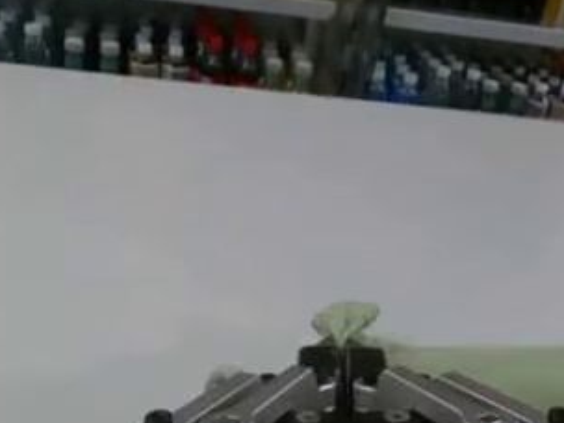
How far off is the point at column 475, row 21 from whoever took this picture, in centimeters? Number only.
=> 138.7
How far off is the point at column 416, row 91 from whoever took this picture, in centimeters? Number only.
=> 147.7
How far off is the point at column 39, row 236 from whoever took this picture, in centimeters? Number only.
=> 33.6
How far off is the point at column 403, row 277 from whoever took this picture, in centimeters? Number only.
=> 35.6
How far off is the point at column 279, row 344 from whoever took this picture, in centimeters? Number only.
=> 29.3
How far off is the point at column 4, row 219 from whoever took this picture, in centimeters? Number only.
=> 34.5
